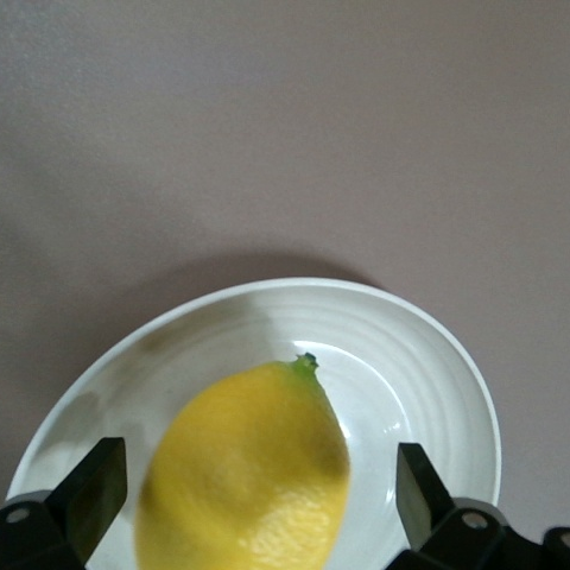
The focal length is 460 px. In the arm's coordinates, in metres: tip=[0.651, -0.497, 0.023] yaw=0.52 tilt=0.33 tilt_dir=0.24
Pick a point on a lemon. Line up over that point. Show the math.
Lemon: at (244, 492)
Spot straight below the gripper: (262, 464)
Gap right in the image: about -0.012 m
Gap up in the image: about 0.007 m (as if seen from straight overhead; perspective puts the point's pixel below the landing spot)
Image right, in the arm's axes = (cos(yaw), sin(yaw)) = (cos(0.52), sin(0.52)) = (0.868, 0.497)
Image up, in the arm's axes = (-sin(yaw), cos(yaw)) = (-0.497, 0.868)
Move = gap right * image right + gap up * image up = -0.012 * (0.868, 0.497) + 0.007 * (-0.497, 0.868) = (-0.014, 0.000) m
Goal = tip + move = (0.651, -0.497) + (-0.014, 0.000) = (0.637, -0.497) m
Distance to move = sqrt((-0.014)^2 + 0.000^2) = 0.014 m
Lined up to begin with (within 0.02 m)? 0.014 < 0.02, so yes
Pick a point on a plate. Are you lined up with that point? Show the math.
Plate: at (399, 380)
Spot straight below the gripper: (262, 464)
Gap right in the image: about 0.065 m
Gap up in the image: about 0.017 m
Image right, in the arm's axes = (cos(yaw), sin(yaw)) = (cos(0.52), sin(0.52)) = (0.868, 0.497)
Image up, in the arm's axes = (-sin(yaw), cos(yaw)) = (-0.497, 0.868)
Move = gap right * image right + gap up * image up = 0.065 * (0.868, 0.497) + 0.017 * (-0.497, 0.868) = (0.048, 0.047) m
Goal = tip + move = (0.651, -0.497) + (0.048, 0.047) = (0.699, -0.450) m
Distance to move = sqrt(0.048^2 + 0.047^2) = 0.067 m
Lined up (within 0.02 m)? 0.067 >= 0.02, so no
